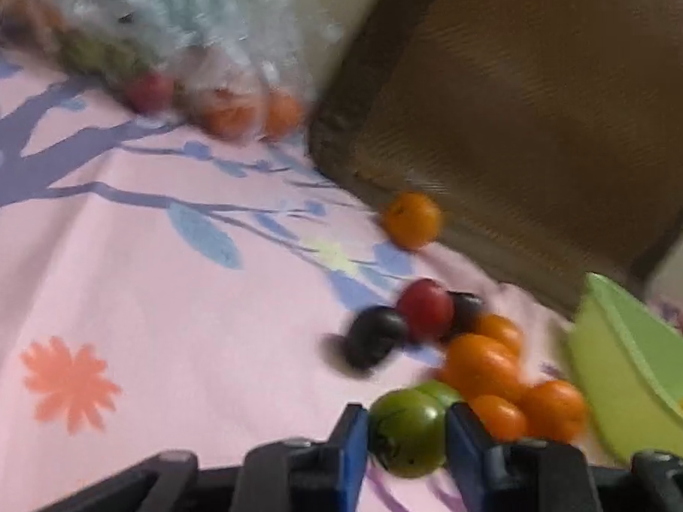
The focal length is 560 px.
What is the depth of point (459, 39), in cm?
38.7
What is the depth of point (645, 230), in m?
0.521
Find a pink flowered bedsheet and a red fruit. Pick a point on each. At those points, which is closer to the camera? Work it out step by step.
Pink flowered bedsheet: pixel (44, 287), depth ≈ 15.1 cm
Red fruit: pixel (424, 304), depth ≈ 26.5 cm
Compare the depths: 15.1 < 26.5
Closer: pink flowered bedsheet
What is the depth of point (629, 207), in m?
0.500
